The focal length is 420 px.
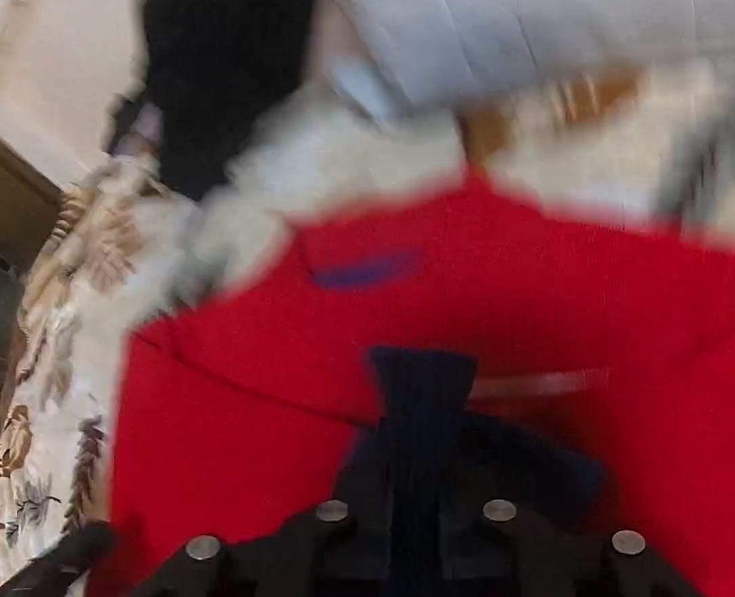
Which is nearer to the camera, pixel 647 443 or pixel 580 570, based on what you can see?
pixel 580 570

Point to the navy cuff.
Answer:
(422, 391)

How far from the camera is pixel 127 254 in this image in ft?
1.418

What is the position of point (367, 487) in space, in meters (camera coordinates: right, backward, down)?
(-0.001, -0.086, 0.042)

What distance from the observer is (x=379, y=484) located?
0.283 ft

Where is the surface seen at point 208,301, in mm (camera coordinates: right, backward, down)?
(-110, -274, 1)

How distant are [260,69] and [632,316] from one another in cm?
38.2

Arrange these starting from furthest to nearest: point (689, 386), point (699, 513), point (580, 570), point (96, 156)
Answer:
point (96, 156), point (689, 386), point (699, 513), point (580, 570)

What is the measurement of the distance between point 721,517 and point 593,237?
0.116 metres

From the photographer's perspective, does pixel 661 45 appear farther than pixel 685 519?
Yes

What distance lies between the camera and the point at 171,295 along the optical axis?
1.062ft

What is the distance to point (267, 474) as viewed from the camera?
17.6 cm

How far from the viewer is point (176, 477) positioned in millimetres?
198

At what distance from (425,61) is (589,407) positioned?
0.191 meters

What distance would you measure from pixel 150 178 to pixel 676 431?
53.7 cm

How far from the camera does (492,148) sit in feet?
0.705

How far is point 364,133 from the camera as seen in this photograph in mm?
278

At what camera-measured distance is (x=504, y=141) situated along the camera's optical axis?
0.212 m
